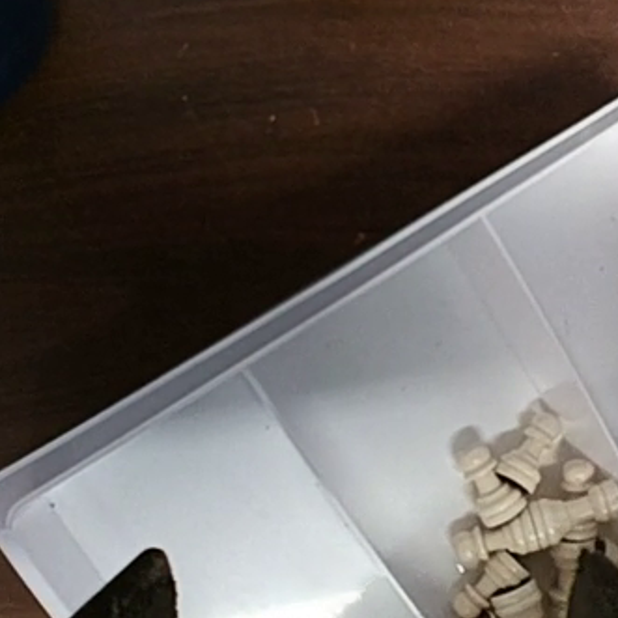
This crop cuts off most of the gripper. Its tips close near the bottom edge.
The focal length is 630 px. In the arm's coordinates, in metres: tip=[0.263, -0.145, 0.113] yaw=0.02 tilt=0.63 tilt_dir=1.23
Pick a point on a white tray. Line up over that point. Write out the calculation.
White tray: at (609, 280)
Spot straight below the gripper: (295, 479)
Gap right in the image ~ 0.115 m
Gap up in the image ~ 0.067 m
Image right, in the arm's axes = (cos(yaw), sin(yaw)) = (cos(0.02), sin(0.02)) = (1.000, 0.020)
Image up, in the arm's axes = (-sin(yaw), cos(yaw)) = (-0.020, 1.000)
Move = gap right * image right + gap up * image up = 0.115 * (1.000, 0.020) + 0.067 * (-0.020, 1.000) = (0.114, 0.069) m
Goal = tip + move = (0.263, -0.145) + (0.114, 0.069) = (0.377, -0.076) m
Length of the move = sqrt(0.114**2 + 0.069**2) = 0.133 m
Lined up to begin with (within 0.02 m)? 0.133 >= 0.02, so no
